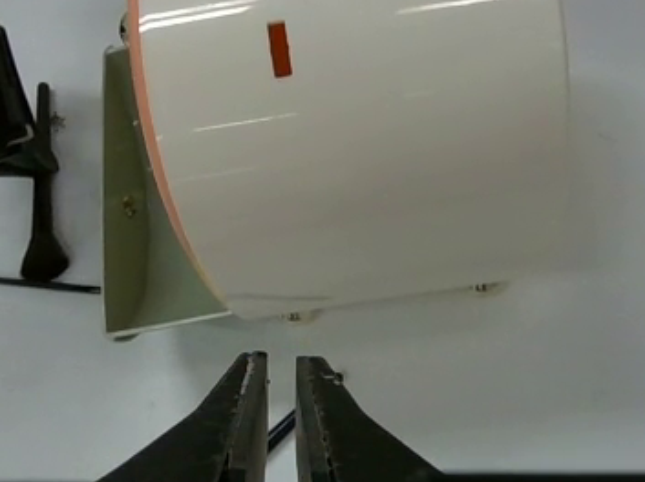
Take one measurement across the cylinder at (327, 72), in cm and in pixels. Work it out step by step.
Real size ≈ 16.7 cm
Edges: (137, 102), (561, 36)
Size in the image = √((561 − 137)² + (102 − 36)²) = 429 px
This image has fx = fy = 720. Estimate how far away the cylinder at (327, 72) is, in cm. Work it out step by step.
Depth = focal length × real size / size in the image = 720 × 16.7 / 429 = 28.0 cm
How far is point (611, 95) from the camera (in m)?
0.51
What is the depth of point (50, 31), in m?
0.67
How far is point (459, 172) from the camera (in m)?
0.30
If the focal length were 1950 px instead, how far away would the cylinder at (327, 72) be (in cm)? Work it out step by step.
Depth = focal length × real size / size in the image = 1950 × 16.7 / 429 = 75.9 cm
